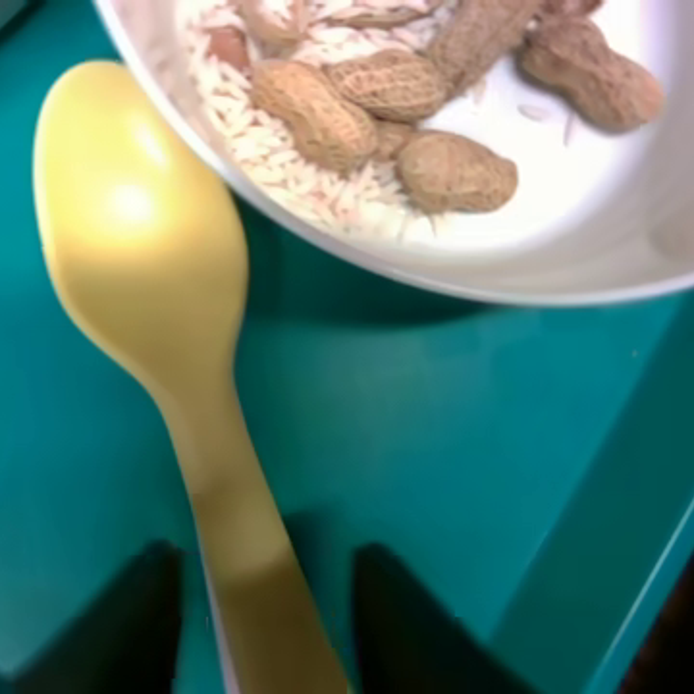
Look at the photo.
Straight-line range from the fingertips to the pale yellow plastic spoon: 6 centimetres.
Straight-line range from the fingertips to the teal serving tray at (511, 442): 6 centimetres.
